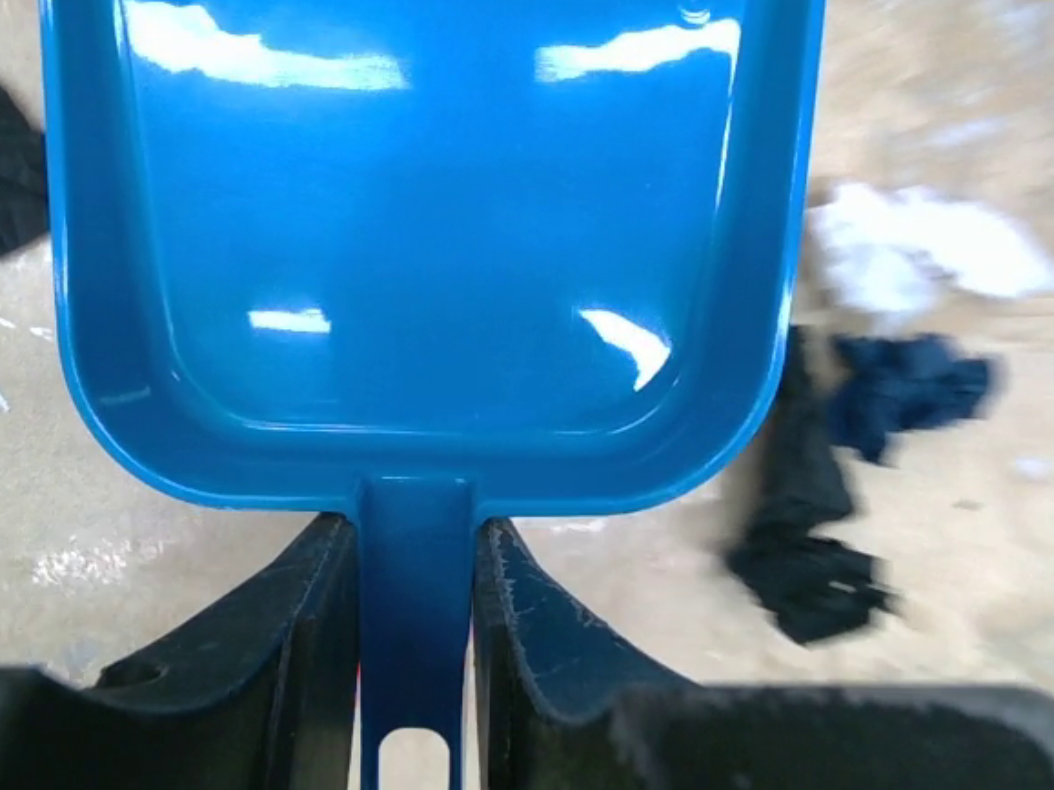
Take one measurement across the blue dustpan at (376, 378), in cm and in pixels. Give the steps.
Real size ≈ 11.5 cm
Opposite edges: (68, 378), (776, 378)
Size in the image = 776 - 68 = 708 px
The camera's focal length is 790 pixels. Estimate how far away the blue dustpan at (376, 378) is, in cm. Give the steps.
Distance = focal length · real size / size in the image = 790 · 11.5 / 708 = 12.8 cm
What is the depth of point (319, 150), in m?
0.137
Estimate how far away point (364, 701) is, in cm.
13.4
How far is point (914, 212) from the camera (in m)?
0.226
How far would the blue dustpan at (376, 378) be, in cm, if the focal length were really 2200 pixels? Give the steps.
Distance = focal length · real size / size in the image = 2200 · 11.5 / 708 = 35.7 cm
